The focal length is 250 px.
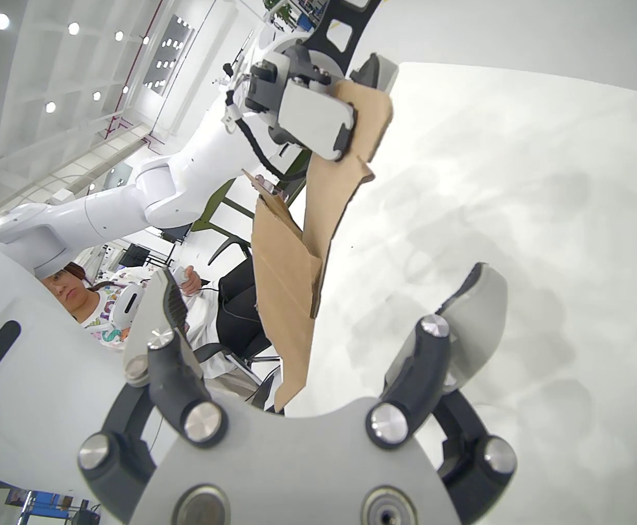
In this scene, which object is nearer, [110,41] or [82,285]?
[82,285]

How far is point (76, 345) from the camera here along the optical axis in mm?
346

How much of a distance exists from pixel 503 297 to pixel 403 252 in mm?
278

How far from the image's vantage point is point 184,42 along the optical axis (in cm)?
461.8

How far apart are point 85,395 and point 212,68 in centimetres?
649.1

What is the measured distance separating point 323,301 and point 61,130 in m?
6.752

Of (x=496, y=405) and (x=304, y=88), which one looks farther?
(x=496, y=405)

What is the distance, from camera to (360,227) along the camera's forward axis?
0.446 m

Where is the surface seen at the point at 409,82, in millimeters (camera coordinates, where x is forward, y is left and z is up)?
(482, -191, 376)

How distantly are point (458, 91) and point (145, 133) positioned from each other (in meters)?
7.050

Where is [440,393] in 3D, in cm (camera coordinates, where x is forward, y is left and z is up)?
(6.6, -3.2, -3.5)

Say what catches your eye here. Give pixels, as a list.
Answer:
- carton [285, 268]

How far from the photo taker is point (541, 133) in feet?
0.827

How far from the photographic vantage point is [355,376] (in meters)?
0.345

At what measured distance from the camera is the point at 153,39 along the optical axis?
4450 millimetres

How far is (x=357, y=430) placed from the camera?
59 mm

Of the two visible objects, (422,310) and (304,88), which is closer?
(304,88)

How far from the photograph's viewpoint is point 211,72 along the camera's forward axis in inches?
189.37
